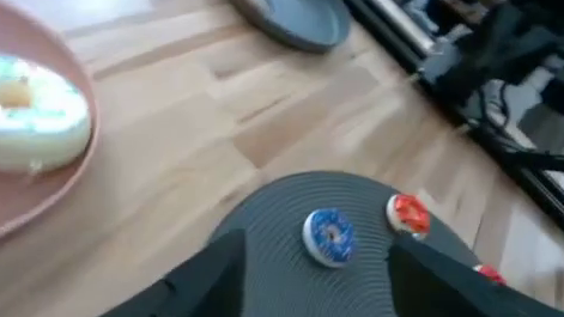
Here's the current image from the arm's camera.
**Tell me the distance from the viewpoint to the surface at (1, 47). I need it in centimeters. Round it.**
Roughly 28 centimeters from the viewpoint.

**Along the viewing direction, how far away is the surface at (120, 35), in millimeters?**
It's 363 millimeters away.

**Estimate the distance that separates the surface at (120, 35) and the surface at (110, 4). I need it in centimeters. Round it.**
About 4 centimeters apart.

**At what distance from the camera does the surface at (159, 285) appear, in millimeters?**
Its depth is about 71 millimeters.

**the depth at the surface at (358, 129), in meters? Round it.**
Looks like 0.47 meters.

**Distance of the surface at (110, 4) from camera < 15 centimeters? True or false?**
false

